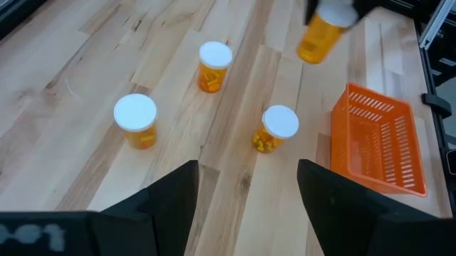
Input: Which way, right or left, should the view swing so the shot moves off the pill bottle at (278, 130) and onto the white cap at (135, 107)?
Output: left
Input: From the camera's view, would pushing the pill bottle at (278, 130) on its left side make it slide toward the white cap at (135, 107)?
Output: no
